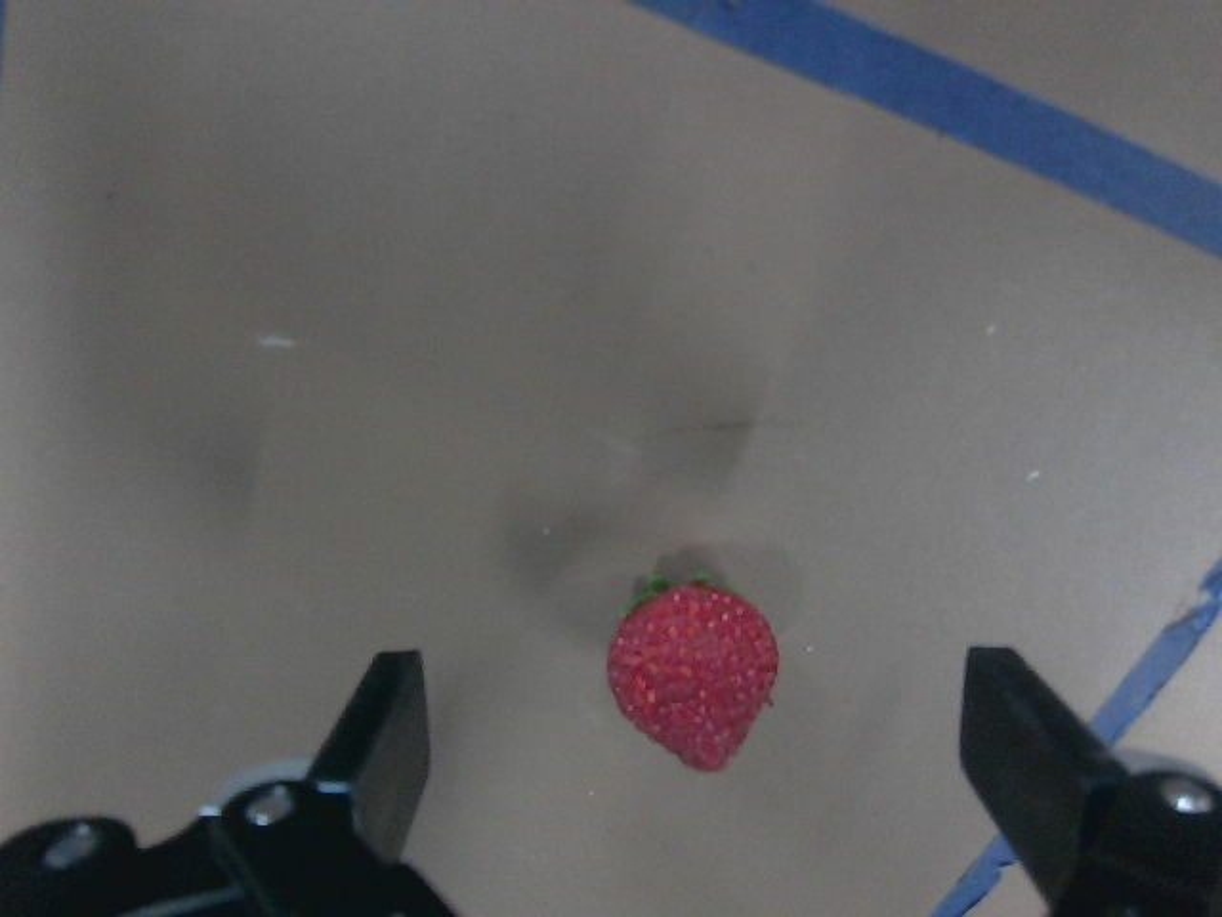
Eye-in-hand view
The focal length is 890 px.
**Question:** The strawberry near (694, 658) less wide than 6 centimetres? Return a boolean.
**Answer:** True

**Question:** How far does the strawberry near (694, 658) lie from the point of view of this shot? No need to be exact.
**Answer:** 0.15 metres.

